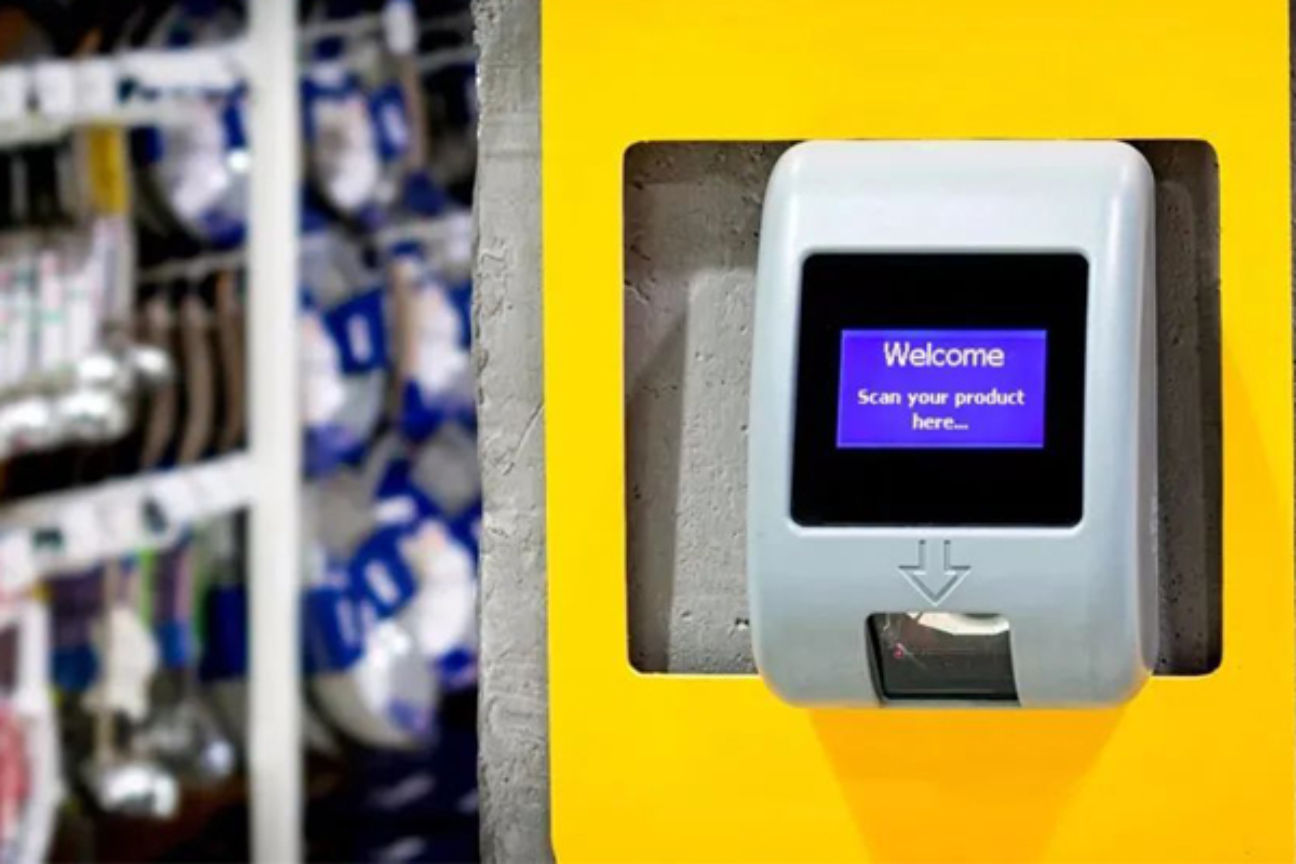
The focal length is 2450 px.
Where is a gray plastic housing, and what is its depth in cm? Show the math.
Position in the image: (1003, 567)
Opposite edges: (960, 705), (968, 143)
Span in pixels = sqrt((968 - 960)^2 + (705 - 143)^2) = 562 px
True span ≈ 16.8 cm
Depth = focal length * true span / span in pixels = 2450 * 16.8 / 562 = 73.2 cm
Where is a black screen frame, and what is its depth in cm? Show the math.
Position in the image: (932, 467)
Opposite edges: (806, 525), (1074, 253)
Span in pixels = sqrt((1074 - 806)^2 + (525 - 253)^2) = 382 px
True span ≈ 11.4 cm
Depth = focal length * true span / span in pixels = 2450 * 11.4 / 382 = 73.1 cm
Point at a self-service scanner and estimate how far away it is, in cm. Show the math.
Position in the image: (955, 426)
Opposite edges: (947, 703), (960, 145)
Span in pixels = sqrt((960 - 947)^2 + (703 - 145)^2) = 558 px
True span ≈ 16.7 cm
Depth = focal length * true span / span in pixels = 2450 * 16.7 / 558 = 73.3 cm
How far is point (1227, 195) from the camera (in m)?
0.783
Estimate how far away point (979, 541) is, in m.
0.727
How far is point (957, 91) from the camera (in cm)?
79.7
